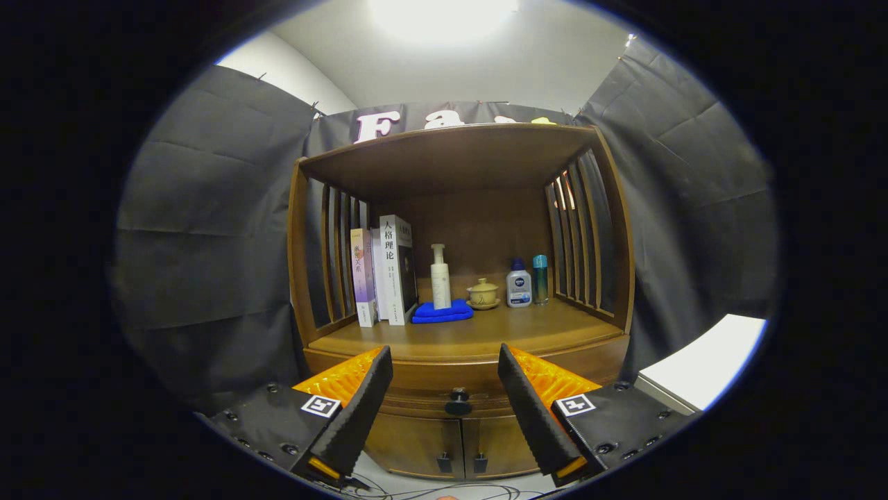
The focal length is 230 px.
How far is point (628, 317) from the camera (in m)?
0.26
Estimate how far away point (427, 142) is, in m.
0.33
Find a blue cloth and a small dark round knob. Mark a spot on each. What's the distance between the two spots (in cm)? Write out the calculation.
Blue cloth: at (427, 314), depth ≈ 47.4 cm
Small dark round knob: at (458, 407), depth ≈ 23.9 cm
Difference across the image ≈ 10.5 cm
Depth difference = 47.4 - 23.9 = 23.5 cm
Straight-line distance = sqrt(difference across the image^2 + depth difference^2) = sqrt(10.5^2 + 23.5^2) = 25.7 cm
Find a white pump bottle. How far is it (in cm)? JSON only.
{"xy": [439, 268], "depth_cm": 54.0}
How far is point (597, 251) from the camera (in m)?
0.36
